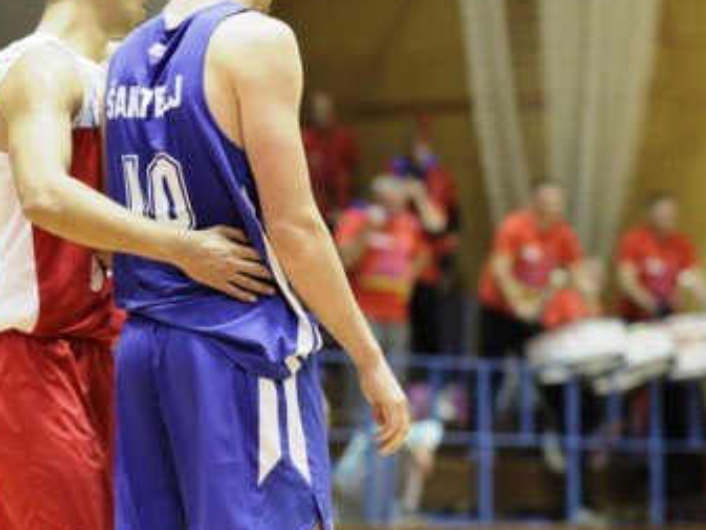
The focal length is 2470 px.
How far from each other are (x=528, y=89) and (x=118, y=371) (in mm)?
14010

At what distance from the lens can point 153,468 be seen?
17.4ft

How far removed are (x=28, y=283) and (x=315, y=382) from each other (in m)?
0.78

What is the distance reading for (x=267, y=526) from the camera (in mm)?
5137

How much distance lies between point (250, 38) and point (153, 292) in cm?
59

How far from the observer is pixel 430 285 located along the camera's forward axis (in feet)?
59.5

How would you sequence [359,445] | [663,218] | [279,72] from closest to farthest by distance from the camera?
[279,72], [359,445], [663,218]

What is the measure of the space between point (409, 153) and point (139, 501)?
49.0 feet

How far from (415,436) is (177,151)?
416 inches

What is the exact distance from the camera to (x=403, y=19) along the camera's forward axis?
20.9 metres

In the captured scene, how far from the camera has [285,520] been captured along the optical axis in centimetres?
516

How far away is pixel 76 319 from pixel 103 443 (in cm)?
29

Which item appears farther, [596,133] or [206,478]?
[596,133]

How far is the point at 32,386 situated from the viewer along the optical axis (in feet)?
18.5

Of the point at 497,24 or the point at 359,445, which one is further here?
the point at 497,24

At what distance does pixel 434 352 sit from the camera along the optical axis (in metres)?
18.2

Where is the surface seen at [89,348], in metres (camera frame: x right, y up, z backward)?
(-0.61, -0.20, -5.75)

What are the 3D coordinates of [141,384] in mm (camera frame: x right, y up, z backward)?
(-453, -256, -5287)

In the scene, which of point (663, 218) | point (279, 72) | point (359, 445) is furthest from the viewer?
point (663, 218)

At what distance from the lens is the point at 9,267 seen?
567 cm

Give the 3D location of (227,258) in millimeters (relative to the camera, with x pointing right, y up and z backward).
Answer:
(-263, 13, -5179)

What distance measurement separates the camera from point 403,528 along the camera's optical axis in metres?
15.4

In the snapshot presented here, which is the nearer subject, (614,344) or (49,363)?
(49,363)
